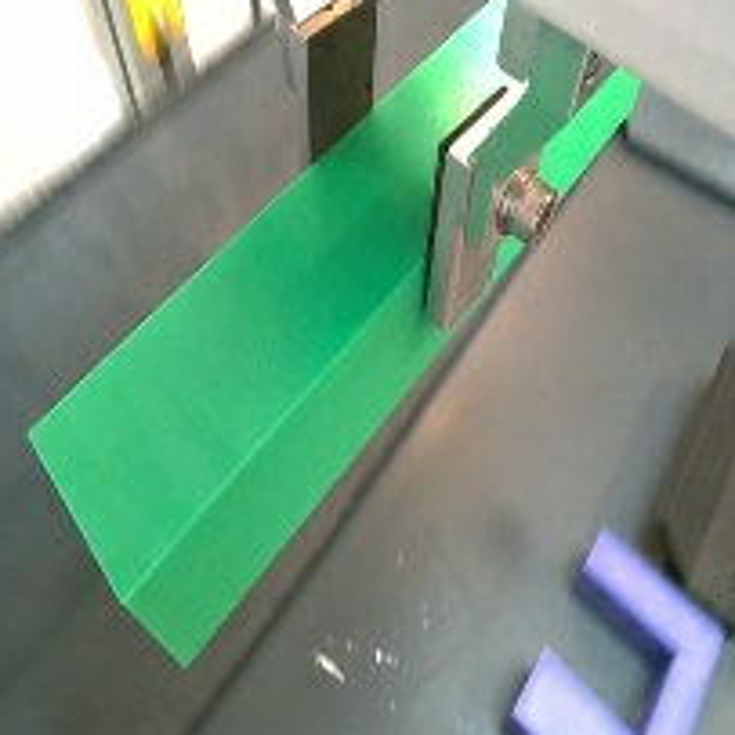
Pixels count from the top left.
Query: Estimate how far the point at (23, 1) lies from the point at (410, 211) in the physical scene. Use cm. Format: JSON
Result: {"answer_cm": 27.1}
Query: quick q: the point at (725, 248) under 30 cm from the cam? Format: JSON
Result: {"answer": false}
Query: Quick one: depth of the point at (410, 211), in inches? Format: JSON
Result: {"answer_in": 5.9}
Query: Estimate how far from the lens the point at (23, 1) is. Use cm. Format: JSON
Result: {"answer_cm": 29.4}
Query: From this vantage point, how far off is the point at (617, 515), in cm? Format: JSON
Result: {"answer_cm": 35.5}
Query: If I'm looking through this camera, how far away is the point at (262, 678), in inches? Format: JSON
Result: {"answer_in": 12.3}
